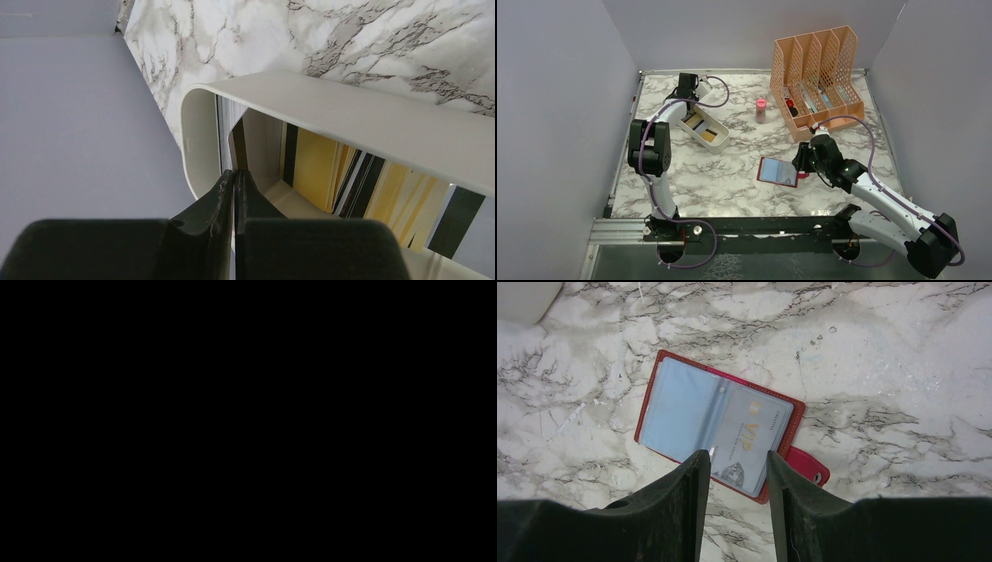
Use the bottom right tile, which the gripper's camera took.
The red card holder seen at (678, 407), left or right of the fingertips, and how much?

Left by 6.1 centimeters.

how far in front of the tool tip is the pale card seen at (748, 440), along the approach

5.7 centimeters.

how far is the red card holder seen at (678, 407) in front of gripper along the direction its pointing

9.2 centimeters.

